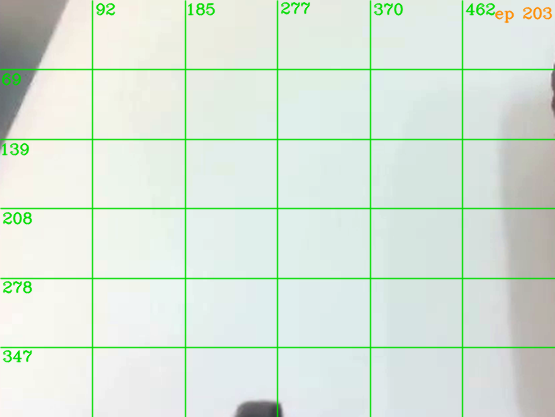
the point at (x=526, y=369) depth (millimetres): 455
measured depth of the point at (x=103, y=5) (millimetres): 747
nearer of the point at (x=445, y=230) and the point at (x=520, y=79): point at (x=445, y=230)
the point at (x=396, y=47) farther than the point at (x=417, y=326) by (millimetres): 181
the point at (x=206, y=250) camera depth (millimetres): 539
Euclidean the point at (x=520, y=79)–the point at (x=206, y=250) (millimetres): 276
